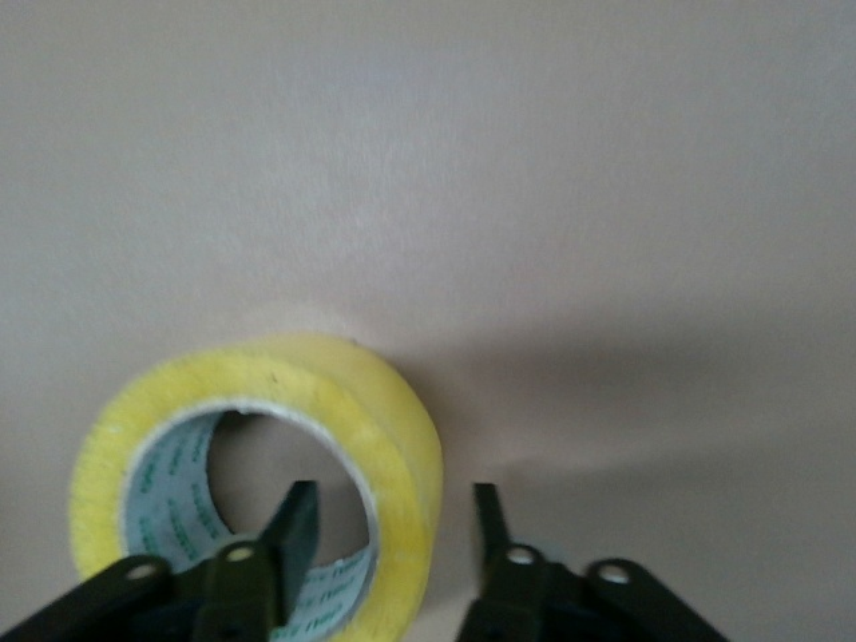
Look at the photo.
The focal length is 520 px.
Prompt: How far is it from the fingertips to the tape (metres)? Number only.
Response: 0.082

